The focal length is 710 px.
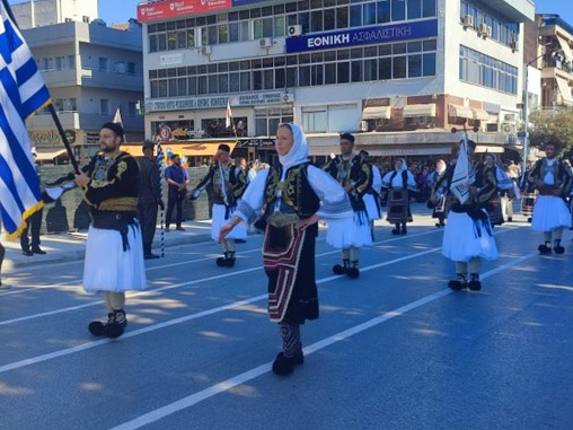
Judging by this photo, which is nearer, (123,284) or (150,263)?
(123,284)

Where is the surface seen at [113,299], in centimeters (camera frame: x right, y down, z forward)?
(-173, 85, 702)

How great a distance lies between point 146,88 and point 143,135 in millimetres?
5545

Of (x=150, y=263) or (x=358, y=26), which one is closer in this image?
(x=150, y=263)

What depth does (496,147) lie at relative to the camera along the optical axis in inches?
1807

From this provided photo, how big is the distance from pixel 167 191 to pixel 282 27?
97.6ft

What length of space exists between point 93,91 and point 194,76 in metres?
9.47

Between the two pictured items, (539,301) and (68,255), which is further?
(68,255)

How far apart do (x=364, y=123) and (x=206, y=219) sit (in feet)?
76.8

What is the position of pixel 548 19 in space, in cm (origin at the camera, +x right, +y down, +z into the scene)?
(2350, -1750, 6378)

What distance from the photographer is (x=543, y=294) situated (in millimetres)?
9386

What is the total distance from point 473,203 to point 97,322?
516 centimetres

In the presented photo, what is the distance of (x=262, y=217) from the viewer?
6.32m

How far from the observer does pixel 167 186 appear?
63.6 feet

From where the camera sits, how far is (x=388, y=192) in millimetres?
19461

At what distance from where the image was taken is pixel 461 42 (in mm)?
43606

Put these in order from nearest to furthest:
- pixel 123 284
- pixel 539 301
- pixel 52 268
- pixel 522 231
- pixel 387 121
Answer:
1. pixel 123 284
2. pixel 539 301
3. pixel 52 268
4. pixel 522 231
5. pixel 387 121

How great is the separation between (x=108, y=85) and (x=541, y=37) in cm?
3825

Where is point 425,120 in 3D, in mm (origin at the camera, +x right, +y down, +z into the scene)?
(8250, -5614, 41985)

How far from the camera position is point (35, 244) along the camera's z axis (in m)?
13.5

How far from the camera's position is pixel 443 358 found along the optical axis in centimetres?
629

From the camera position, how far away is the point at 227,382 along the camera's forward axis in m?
5.60

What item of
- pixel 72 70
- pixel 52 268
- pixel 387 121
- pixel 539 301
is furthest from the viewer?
pixel 72 70
